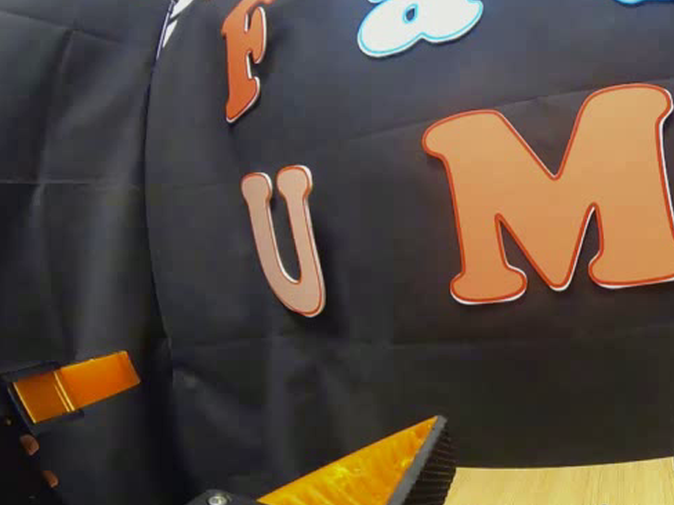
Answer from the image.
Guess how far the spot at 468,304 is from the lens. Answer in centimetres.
67.9 centimetres
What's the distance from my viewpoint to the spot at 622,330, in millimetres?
540 millimetres
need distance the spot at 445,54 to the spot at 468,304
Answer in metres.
0.467 metres
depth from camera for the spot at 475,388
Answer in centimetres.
70.1 centimetres
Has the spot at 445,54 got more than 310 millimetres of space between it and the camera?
yes
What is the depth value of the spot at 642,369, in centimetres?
52.9 centimetres
